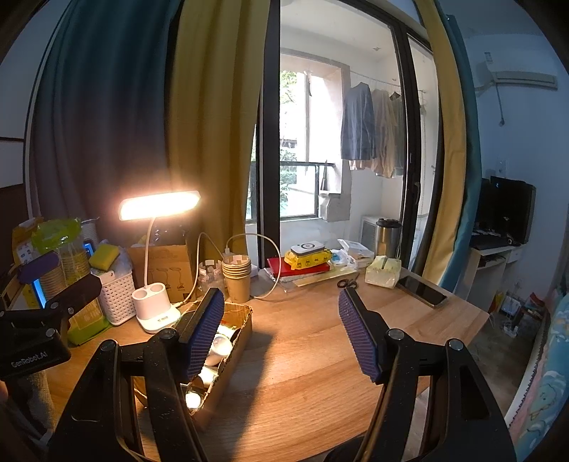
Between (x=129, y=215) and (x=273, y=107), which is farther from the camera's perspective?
(x=273, y=107)

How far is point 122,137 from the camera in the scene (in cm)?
43.7

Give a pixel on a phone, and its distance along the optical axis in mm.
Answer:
(421, 290), 519 mm

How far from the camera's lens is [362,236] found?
2609 millimetres

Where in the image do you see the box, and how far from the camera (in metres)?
(230, 349), 0.306 metres

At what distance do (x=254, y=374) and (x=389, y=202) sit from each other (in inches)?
102.76

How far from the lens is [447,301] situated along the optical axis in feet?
1.502

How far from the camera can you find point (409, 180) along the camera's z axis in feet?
3.392

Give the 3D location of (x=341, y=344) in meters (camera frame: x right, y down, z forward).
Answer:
(0.122, 0.226, 0.388)

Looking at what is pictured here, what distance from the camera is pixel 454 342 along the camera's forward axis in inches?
2.53

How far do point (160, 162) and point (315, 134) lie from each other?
209.1 cm

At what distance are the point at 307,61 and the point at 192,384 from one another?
98.39 inches

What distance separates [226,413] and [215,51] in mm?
815

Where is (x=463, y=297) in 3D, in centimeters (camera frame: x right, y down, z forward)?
(106.2, 37.9, 90.8)

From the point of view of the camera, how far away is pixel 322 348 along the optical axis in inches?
15.12

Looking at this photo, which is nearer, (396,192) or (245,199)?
(245,199)

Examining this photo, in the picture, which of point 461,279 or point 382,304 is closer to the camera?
point 382,304

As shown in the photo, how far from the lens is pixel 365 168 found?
1791mm

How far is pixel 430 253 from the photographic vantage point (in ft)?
3.413
